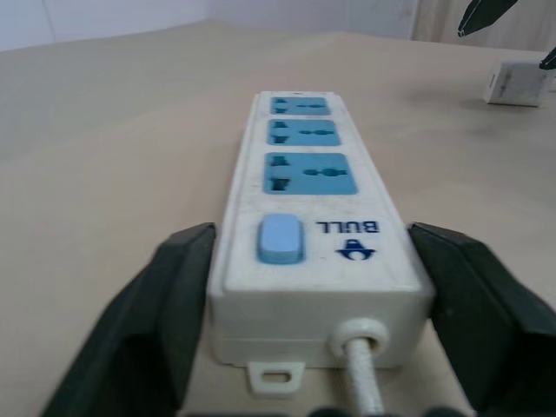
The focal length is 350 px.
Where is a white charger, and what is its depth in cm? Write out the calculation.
Position in the image: (517, 82)
Endpoints: (517, 105), (521, 60)
Size in the image = √((521 - 517)² + (105 - 60)²) = 45 px
Physical size ≈ 3.8 cm
Depth = focal length × physical size / size in the image = 350 × 3.8 / 45 = 29.6 cm
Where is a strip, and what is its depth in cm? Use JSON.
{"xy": [313, 173], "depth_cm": 13.7}
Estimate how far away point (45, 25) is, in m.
0.568
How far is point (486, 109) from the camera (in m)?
0.300
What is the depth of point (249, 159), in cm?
14.4
